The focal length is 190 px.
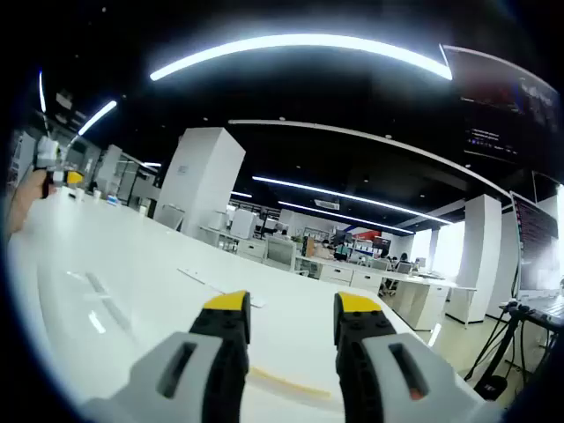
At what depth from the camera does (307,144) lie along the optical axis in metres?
3.314

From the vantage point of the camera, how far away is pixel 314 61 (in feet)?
5.252

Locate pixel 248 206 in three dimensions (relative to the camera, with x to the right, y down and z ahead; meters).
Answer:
(-1.210, -0.193, 5.019)

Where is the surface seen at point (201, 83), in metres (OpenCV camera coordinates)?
(-1.434, -2.045, 2.102)

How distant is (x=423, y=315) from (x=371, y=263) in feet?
6.853

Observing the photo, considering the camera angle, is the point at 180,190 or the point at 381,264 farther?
the point at 381,264

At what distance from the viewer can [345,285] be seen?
2153 mm

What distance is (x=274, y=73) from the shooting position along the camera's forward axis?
189.5 cm

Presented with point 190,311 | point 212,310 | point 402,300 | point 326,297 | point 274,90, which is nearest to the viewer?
point 212,310

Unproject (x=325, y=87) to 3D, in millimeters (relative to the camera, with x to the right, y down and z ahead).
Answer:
(426, -1640, 1981)

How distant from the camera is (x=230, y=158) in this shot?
3.499 m

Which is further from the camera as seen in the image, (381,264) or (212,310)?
(381,264)

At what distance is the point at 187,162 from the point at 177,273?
3238 millimetres

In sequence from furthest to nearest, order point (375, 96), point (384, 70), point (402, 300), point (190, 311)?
1. point (402, 300)
2. point (375, 96)
3. point (384, 70)
4. point (190, 311)

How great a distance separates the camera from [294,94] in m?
2.233

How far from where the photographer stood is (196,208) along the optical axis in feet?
9.337

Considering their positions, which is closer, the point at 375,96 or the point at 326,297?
the point at 326,297

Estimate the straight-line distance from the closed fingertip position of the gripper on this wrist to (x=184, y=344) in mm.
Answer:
95

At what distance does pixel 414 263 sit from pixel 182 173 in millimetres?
6079

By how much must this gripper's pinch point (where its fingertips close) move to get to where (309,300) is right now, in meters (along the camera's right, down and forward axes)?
(0.048, 0.245, 0.467)

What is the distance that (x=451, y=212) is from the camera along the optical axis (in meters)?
3.869

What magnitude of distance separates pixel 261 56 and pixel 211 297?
2.464 m

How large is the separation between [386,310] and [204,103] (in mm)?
3647

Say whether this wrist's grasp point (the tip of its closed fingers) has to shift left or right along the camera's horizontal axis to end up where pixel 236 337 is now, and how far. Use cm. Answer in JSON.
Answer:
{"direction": "left", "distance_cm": 3.4}

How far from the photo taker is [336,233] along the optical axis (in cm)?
496.1

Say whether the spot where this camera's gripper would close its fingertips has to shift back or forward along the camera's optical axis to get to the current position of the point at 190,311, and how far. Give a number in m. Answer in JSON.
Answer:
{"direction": "forward", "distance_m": 0.157}

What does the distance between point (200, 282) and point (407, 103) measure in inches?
106.89
